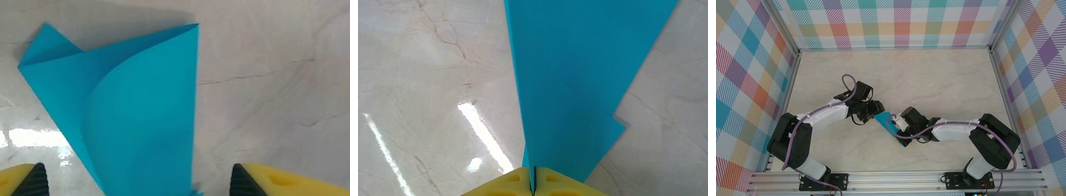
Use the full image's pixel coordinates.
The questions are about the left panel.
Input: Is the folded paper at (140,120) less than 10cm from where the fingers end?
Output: Yep
